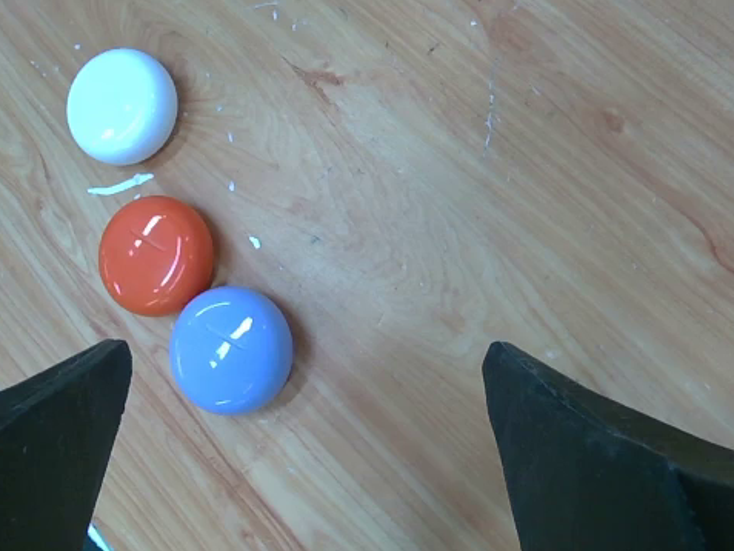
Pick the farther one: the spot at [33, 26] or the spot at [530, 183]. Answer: spot at [33, 26]
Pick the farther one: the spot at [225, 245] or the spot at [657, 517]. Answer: spot at [225, 245]
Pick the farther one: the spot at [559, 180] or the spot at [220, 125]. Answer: spot at [220, 125]
